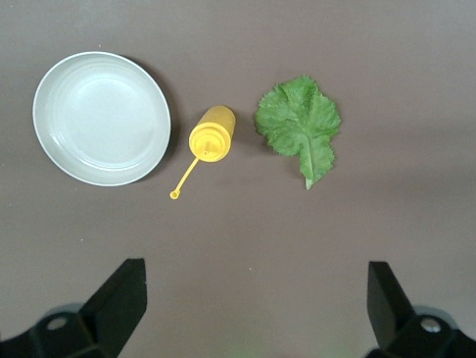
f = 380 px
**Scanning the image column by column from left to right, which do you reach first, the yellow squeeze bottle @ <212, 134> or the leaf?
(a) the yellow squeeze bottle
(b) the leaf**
(a)

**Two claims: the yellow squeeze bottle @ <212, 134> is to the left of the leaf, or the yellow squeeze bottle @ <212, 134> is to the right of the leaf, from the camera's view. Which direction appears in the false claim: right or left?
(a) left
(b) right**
(b)

